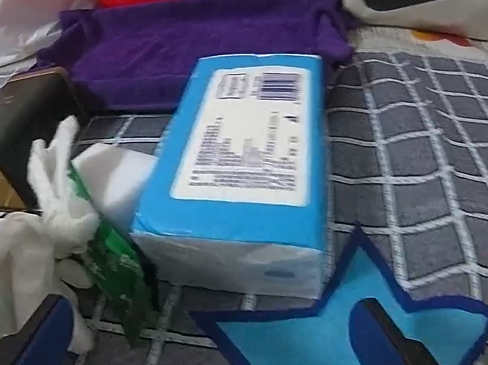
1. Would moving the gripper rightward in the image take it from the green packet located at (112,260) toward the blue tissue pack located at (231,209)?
yes
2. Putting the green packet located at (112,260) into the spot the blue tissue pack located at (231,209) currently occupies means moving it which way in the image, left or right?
right
